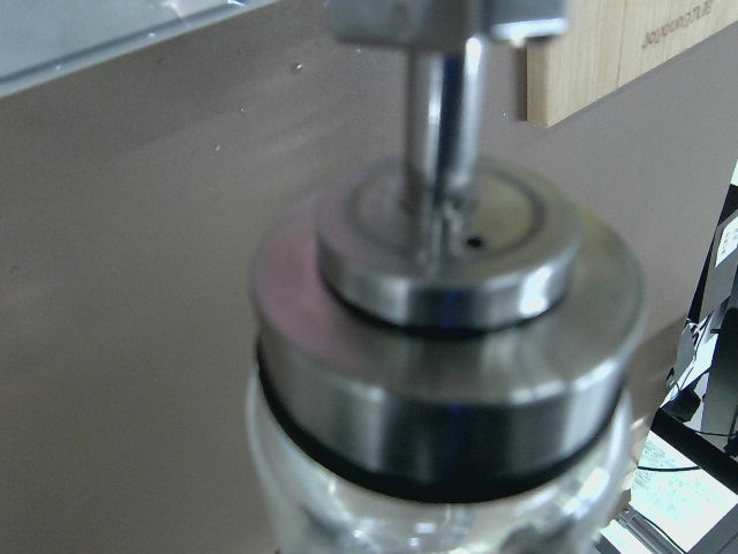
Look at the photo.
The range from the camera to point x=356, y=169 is 26.6 cm.
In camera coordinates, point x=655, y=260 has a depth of 55.9 cm.
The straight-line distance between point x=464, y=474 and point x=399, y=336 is 5.5 cm.
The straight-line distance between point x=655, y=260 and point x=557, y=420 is 40.7 cm.
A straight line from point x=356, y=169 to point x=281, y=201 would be 4.2 cm long.
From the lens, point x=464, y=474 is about 19.2 cm away.
